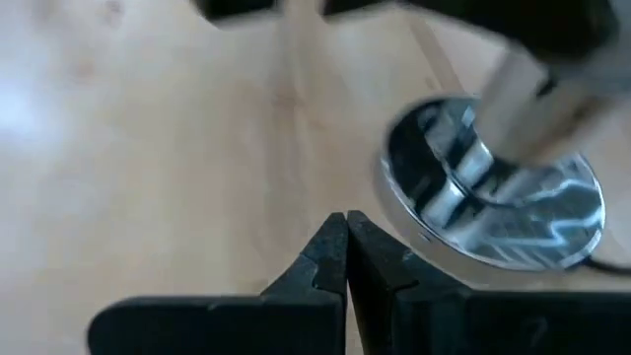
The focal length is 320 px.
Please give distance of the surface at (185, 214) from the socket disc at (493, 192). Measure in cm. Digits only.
14.4
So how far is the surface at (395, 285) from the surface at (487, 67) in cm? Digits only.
21.6
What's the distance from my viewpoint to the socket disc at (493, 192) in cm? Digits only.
14.9
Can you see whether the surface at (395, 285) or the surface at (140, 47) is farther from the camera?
surface at (140, 47)
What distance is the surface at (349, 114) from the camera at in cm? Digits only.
19.1
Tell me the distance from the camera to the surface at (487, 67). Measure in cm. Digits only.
22.2
